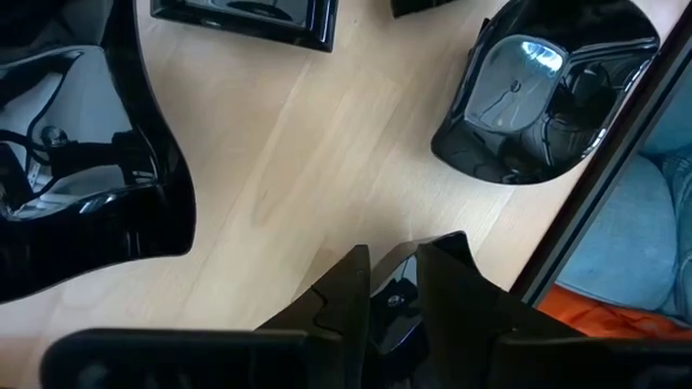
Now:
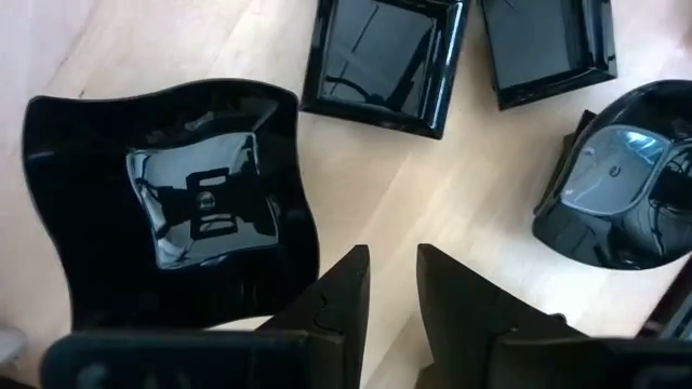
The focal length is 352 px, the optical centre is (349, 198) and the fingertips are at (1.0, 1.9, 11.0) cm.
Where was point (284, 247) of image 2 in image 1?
[165, 184]
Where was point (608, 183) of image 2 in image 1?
[509, 99]
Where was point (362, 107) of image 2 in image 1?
[237, 15]
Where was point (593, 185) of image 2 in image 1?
[495, 101]
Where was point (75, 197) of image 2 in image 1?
out of view
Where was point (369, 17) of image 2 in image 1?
out of view
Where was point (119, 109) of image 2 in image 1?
out of view
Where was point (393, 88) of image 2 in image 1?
out of view
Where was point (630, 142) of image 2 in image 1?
[529, 53]
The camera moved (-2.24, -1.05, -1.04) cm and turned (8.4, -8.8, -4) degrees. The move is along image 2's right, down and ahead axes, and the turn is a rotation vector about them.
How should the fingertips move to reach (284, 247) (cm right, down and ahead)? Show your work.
In image 1: (165, 184)
Lens distortion: small
Without the rotation = (165, 184) rotated by (-8.4, 8.8, 4) degrees = (228, 225)
Parallax in x = 228 - 284 = -56 px
Pixels from centre = 228 - 349 = -121 px
Depth = (focal length · move right - pixels from centre · move ahead) / parallax = (352 · (-2.24) - (-121) · (-1.04)) / (-56) = (-788.48 - 125.84) / (-56) = -914.32 / (-56) = 16.3 cm
Right of the camera = (x - centre x) · depth / focal length = (284 - 349) · 16.3 / 352 = -3.0 cm
Down from the camera = (y - centre y) · depth / focal length = (247 - 198) · 16.3 / 352 = 2.3 cm
From the fingertips = (right, down, depth) - fingertips = (-3.0, 2.3, 16.3) - (1.0, 1.9, 11.0) = (-4.0, 0.4, 5.3) cm
Between the fingers? no
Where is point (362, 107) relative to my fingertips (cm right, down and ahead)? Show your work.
In image 1: (237, 15)
Lens distortion: small
Without the rotation = (237, 15) rotated by (-8.4, 8.8, 4) degrees = (309, 76)
Parallax in x = 309 - 362 = -53 px
Pixels from centre = 309 - 349 = -40 px
Depth = (focal length · move right - pixels from centre · move ahead) / parallax = (352 · (-2.24) - (-40) · (-1.04)) / (-53) = (-788.48 - 41.6) / (-53) = -830.08 / (-53) = 15.7 cm
Right of the camera = (x - centre x) · depth / focal length = (362 - 349) · 15.7 / 352 = 0.6 cm
Down from the camera = (y - centre y) · depth / focal length = (107 - 198) · 15.7 / 352 = -4.1 cm
From the fingertips = (right, down, depth) - fingertips = (0.6, -4.1, 15.7) - (1.0, 1.9, 11.0) = (-0.4, -6.0, 4.7) cm
Between the fingers? no
